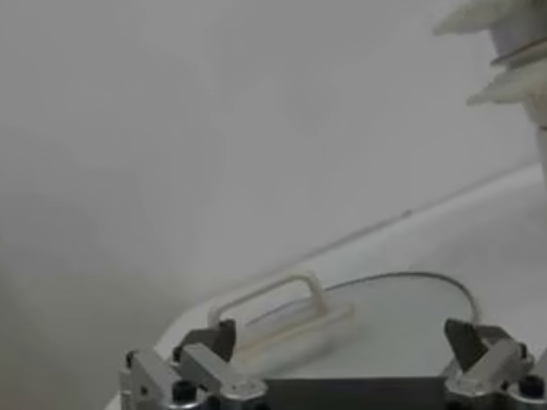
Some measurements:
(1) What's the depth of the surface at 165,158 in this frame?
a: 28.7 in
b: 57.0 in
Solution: a: 28.7 in
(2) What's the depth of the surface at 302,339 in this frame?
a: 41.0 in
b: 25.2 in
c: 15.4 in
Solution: c: 15.4 in
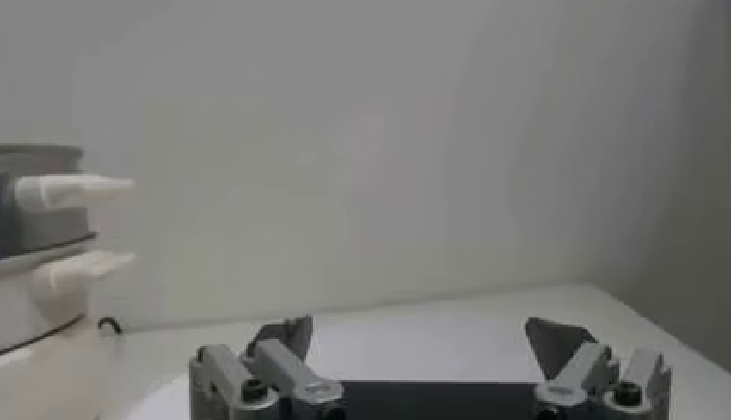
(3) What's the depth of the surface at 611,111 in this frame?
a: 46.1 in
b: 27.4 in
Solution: b: 27.4 in
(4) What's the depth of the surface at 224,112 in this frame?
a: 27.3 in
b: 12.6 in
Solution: a: 27.3 in
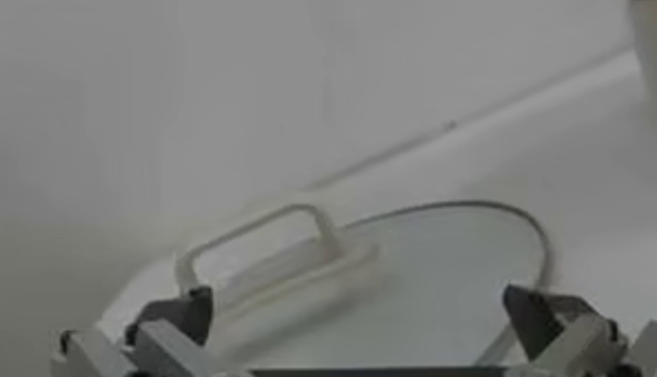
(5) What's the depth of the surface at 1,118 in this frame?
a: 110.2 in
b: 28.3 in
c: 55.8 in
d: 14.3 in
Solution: b: 28.3 in
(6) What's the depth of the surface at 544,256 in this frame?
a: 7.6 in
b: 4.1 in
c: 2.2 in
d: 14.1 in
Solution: d: 14.1 in
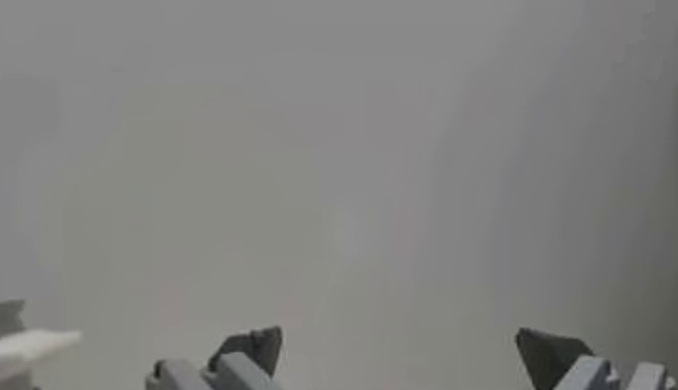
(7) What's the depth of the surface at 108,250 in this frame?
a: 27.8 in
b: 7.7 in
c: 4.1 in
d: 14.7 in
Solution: a: 27.8 in
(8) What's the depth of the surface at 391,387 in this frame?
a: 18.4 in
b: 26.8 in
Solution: b: 26.8 in
